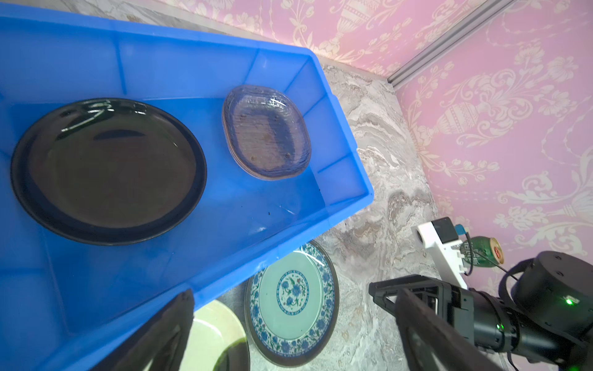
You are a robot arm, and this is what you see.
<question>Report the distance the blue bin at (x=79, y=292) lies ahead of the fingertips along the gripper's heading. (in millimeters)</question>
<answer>68 millimeters.</answer>
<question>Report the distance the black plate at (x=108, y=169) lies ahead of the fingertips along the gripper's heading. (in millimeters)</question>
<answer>135 millimeters.</answer>
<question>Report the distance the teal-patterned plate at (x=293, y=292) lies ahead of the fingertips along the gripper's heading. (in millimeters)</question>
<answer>140 millimeters.</answer>
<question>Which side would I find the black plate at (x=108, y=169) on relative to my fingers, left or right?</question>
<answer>Left.</answer>
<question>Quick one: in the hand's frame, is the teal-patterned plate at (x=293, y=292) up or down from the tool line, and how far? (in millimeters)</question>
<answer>Down by 181 millimeters.</answer>
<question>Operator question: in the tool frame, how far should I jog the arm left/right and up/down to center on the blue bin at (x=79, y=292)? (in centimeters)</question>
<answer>Left by 19.5 centimeters / down by 8.1 centimeters.</answer>
